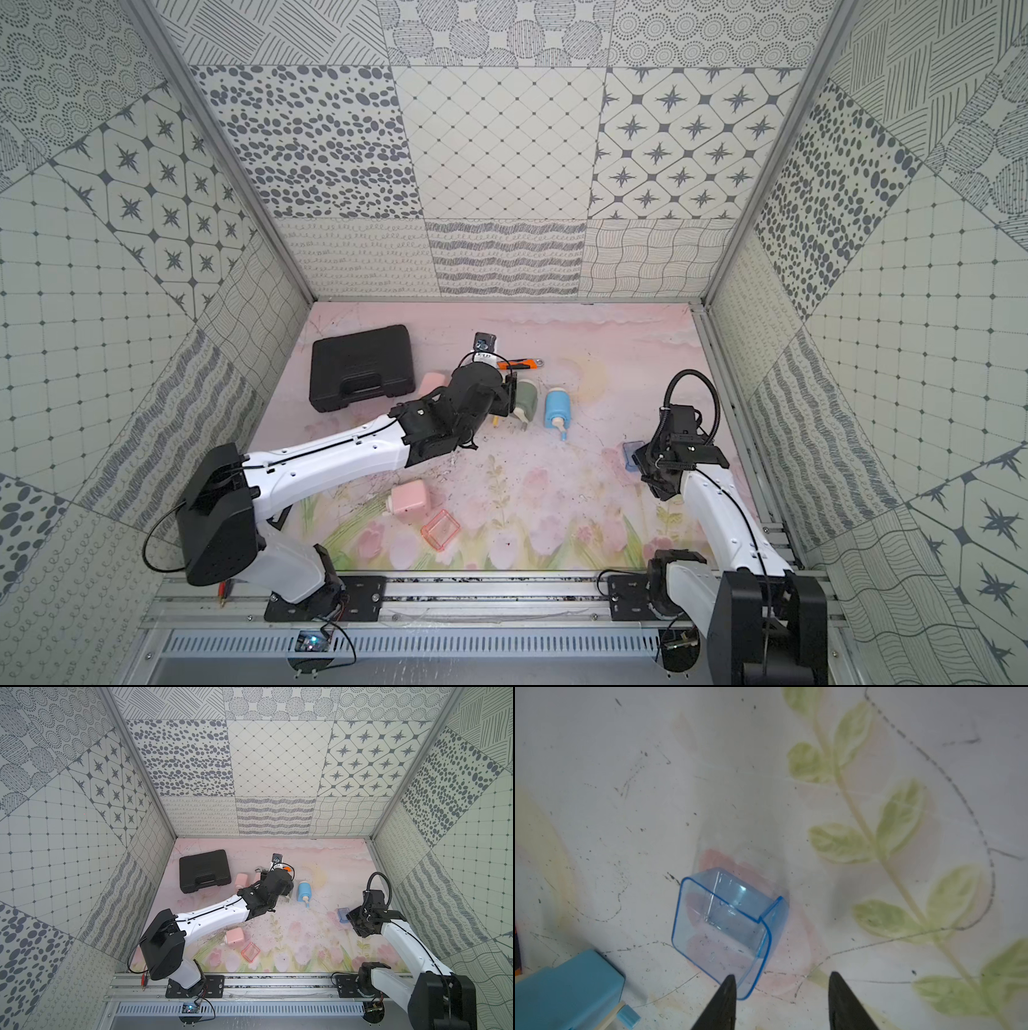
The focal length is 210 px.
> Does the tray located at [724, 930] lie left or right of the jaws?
Left
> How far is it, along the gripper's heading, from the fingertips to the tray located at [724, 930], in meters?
About 0.049 meters
